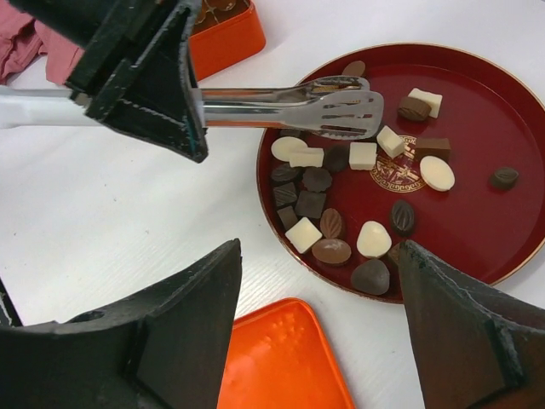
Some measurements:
1. Turn the photo upside down with a half-turn. Is the orange lid @ 283,374 then to the right or left of the chocolate @ 370,274?
A) left B) right
B)
2. If one person said the chocolate @ 370,274 is left of the orange lid @ 283,374 and another said the orange lid @ 283,374 is left of the chocolate @ 370,274, which claim would be right, the first claim or the second claim?
A) the second claim B) the first claim
A)
